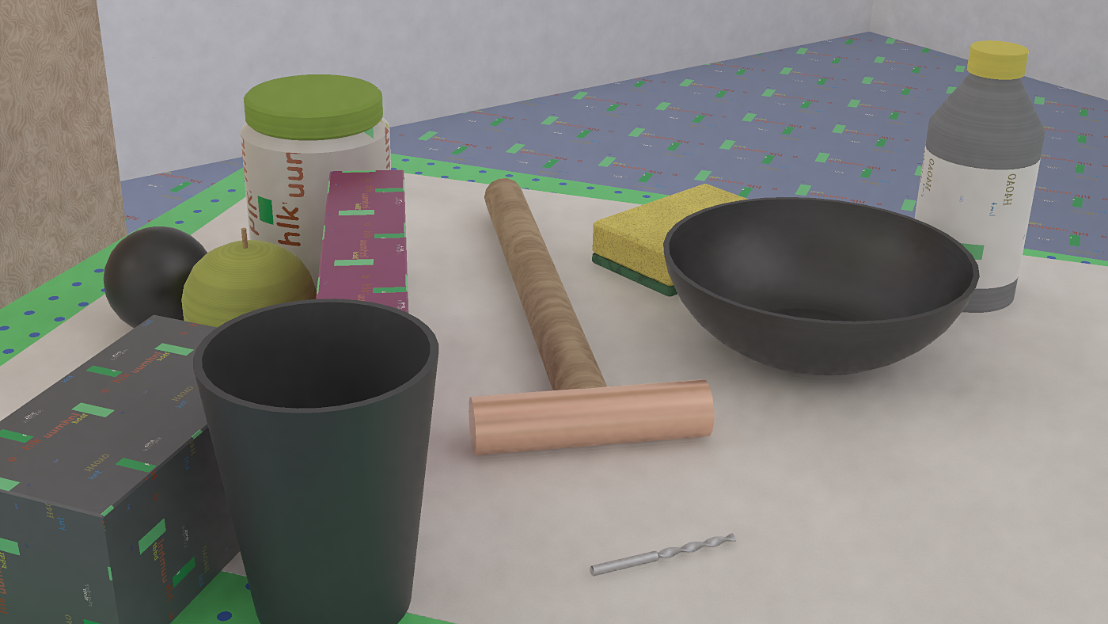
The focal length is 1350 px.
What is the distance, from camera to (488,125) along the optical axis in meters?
3.857

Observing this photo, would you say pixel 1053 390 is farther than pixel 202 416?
Yes

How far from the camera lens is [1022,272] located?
808 millimetres

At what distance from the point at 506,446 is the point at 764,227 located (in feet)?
0.793

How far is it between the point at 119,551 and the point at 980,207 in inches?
19.07

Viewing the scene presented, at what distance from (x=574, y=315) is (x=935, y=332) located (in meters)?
0.180

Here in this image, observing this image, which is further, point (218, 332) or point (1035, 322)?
point (1035, 322)

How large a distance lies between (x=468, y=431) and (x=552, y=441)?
0.154 feet

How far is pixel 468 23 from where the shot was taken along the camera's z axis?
385.3 cm

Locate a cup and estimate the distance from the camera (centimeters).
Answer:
(325, 465), 44.8 centimeters

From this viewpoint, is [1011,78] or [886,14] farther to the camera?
[886,14]

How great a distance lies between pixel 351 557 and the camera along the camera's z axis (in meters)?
0.473

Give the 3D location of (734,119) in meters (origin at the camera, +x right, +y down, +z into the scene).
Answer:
(0.529, -0.561, 3.943)

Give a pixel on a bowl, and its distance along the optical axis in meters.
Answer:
[818,281], 0.763 meters

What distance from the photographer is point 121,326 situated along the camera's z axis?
72.3cm

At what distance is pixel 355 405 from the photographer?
1.445 feet

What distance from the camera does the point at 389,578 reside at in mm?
490

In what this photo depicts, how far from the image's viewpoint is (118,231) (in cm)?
110.2

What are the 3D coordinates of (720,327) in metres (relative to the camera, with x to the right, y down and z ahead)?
(0.082, 0.008, 0.663)
